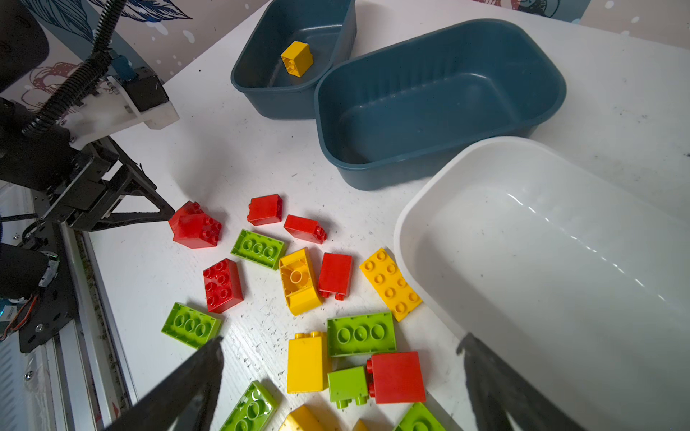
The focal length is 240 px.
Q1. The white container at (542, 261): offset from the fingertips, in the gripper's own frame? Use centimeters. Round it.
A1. 19 right; 5 down; 12 forward

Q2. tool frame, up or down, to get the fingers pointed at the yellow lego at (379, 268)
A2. down

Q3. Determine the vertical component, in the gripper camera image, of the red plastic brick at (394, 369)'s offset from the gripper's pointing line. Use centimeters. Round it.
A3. 11 down

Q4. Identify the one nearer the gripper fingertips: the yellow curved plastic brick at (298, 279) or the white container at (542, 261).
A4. yellow curved plastic brick

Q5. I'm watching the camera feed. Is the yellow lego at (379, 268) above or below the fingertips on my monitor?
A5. above

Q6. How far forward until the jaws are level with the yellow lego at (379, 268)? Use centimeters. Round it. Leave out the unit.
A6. 14

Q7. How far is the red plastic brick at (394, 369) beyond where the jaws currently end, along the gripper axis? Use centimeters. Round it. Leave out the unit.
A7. 6

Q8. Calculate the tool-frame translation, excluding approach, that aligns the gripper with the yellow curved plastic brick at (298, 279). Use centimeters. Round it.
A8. 5 left; 9 down

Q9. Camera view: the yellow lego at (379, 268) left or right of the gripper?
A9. right

